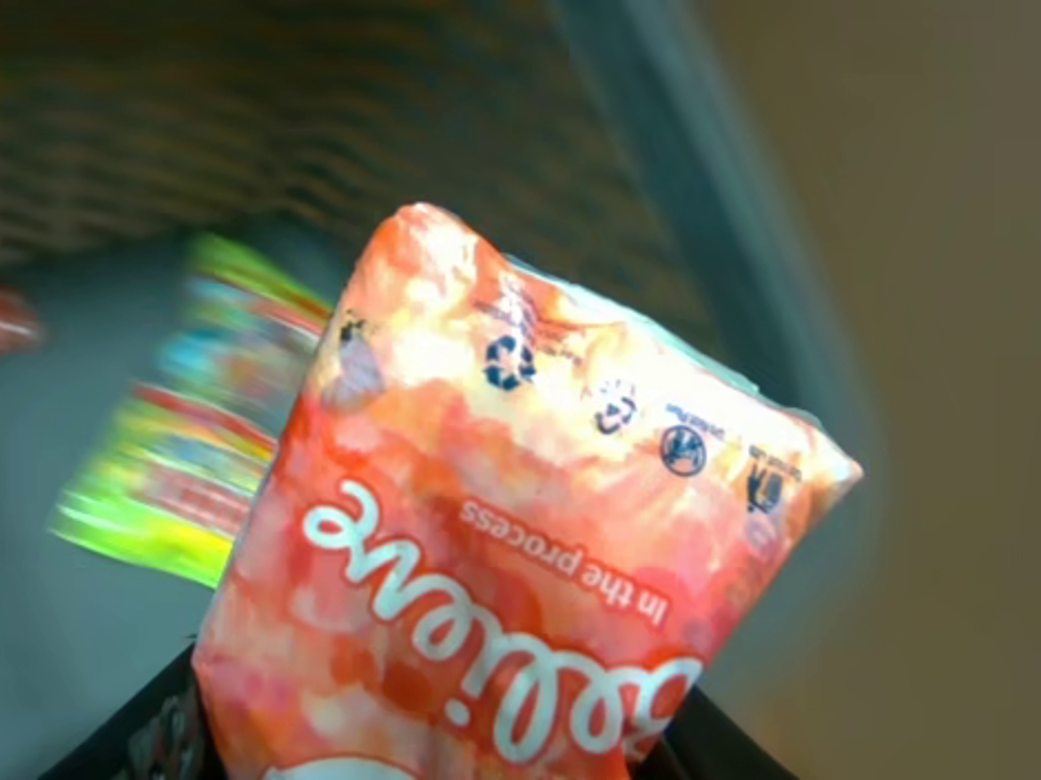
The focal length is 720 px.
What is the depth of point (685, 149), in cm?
28.8
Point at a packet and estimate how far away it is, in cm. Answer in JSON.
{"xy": [543, 499], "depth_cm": 6.3}
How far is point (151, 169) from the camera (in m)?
0.345
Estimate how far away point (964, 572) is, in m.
0.491
